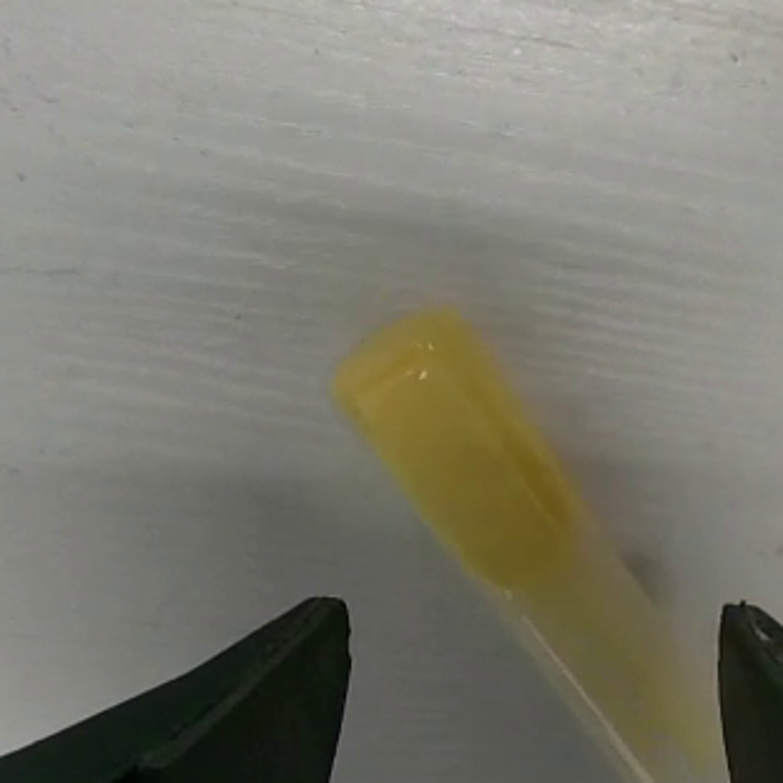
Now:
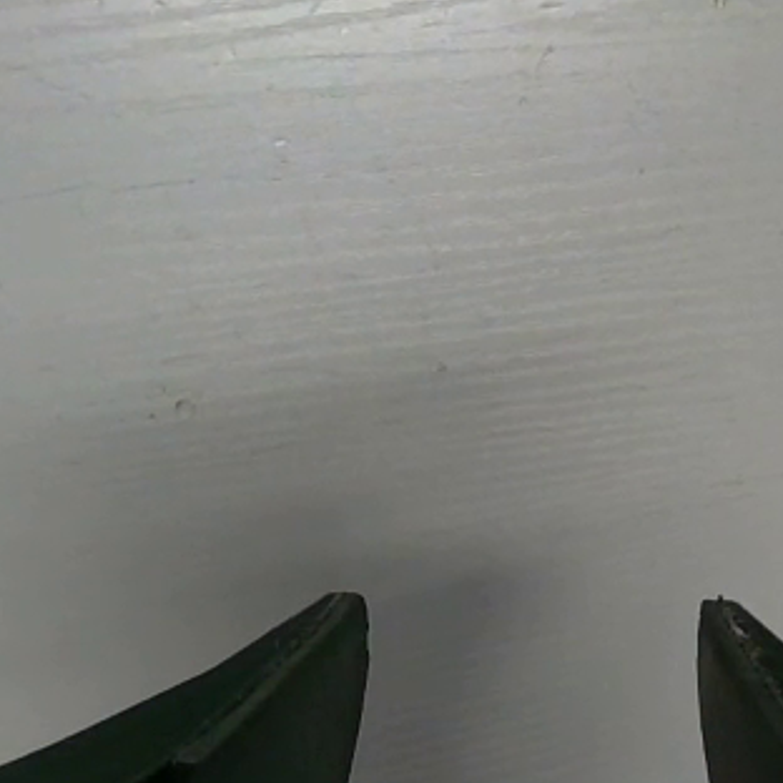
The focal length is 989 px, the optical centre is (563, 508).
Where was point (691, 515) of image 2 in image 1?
[60, 650]
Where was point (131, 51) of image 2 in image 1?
out of view
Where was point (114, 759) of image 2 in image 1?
on the gripper
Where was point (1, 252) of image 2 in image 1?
out of view
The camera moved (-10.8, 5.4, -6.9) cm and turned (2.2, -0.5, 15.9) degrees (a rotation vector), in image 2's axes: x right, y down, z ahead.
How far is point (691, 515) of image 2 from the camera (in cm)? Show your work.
In image 1: (60, 650)
Lens distortion: small
Corrected for the turn = (60, 650) rotated by (-2.2, 0.5, -15.9) degrees = (130, 820)
Disparity in x = 130 - 691 = -561 px
Pixels from centre = 130 - 563 = -433 px
Depth = (focal length * move right - pixels from centre * move ahead) / disparity = (989 * (-10.8) - (-433) * (-6.9)) / (-561) = (-10681.2 - 2987.7) / (-561) = -13668.9 / (-561) = 24.4 cm
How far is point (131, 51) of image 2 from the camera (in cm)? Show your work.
In image 1: out of view, so can't triangulate
Depth: about 18.7 cm
